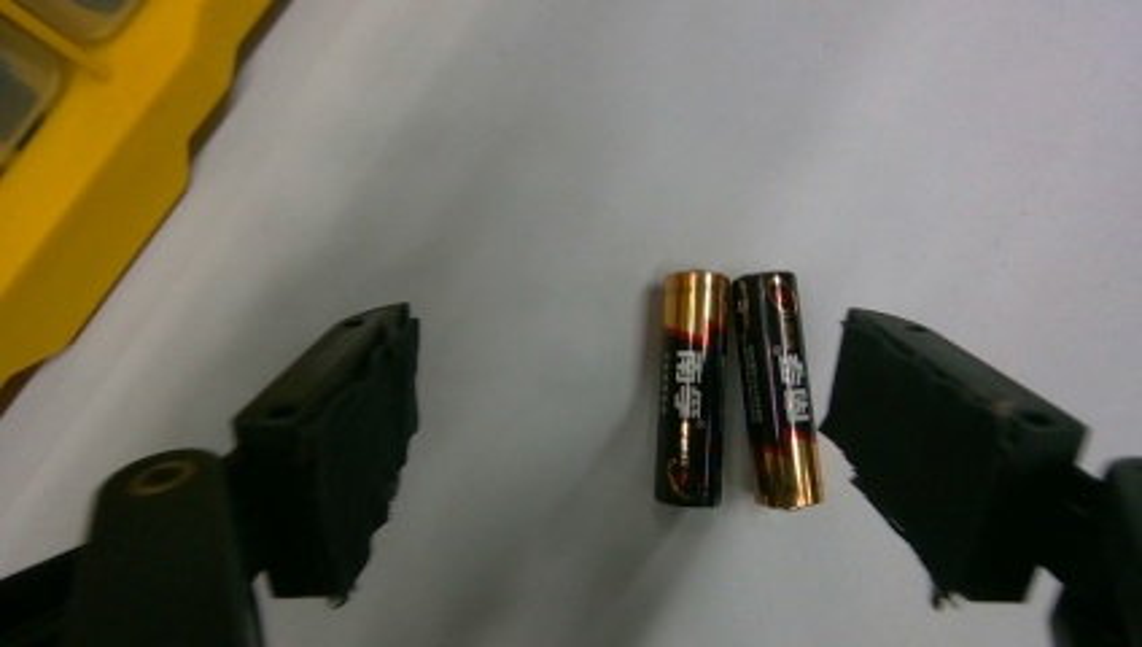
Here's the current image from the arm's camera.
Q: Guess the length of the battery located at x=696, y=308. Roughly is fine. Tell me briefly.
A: I'd guess 5 cm.
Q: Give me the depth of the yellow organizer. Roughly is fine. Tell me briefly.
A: Depth: 12 cm.
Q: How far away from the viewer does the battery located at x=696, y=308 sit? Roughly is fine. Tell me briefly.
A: That's 12 cm.
